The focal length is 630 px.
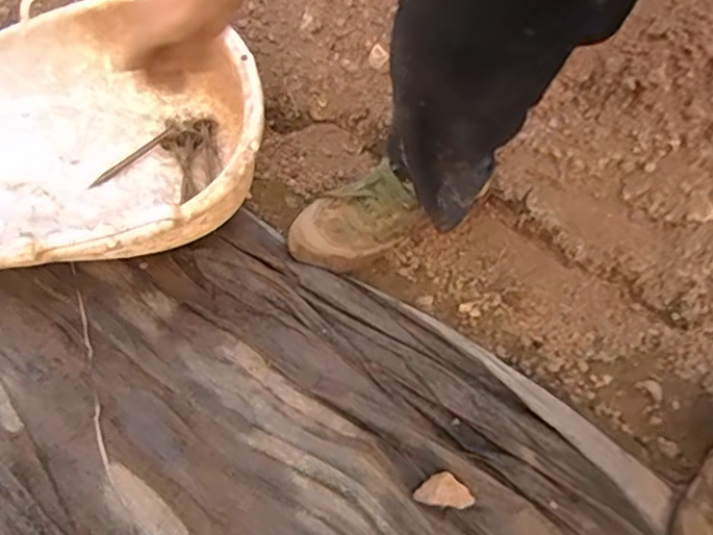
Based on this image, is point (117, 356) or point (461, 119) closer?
point (461, 119)

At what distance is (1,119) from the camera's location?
28.98 inches

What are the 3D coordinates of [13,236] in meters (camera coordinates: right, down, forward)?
(-0.387, -0.034, 0.647)

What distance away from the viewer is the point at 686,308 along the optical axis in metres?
0.77

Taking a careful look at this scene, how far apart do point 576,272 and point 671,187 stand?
0.440 ft

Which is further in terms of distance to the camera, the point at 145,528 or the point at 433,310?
the point at 433,310

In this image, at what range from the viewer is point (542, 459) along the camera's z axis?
2.117ft

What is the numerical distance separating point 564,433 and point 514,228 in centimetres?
25.7

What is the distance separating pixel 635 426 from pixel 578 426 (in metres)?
0.11

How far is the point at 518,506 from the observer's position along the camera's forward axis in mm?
597

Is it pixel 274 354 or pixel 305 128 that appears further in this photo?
pixel 305 128

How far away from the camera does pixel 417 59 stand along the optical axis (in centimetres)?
44.9

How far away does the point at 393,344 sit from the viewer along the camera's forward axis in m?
0.68

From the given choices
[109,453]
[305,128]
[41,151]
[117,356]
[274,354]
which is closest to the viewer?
[109,453]

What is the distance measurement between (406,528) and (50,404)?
0.32 m

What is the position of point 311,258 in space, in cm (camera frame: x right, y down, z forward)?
(-5.6, -1.2, 72.8)

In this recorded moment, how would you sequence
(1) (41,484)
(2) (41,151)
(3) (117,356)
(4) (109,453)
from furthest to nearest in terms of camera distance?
(2) (41,151), (3) (117,356), (4) (109,453), (1) (41,484)

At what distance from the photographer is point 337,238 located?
0.72m

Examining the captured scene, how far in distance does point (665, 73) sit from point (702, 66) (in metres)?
0.04

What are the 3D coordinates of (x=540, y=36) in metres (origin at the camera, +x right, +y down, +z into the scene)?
(0.122, -0.159, 0.448)

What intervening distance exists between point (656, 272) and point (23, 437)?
67.2cm

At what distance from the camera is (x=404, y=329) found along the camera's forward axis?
2.285 feet

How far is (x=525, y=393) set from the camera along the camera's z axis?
66.8cm
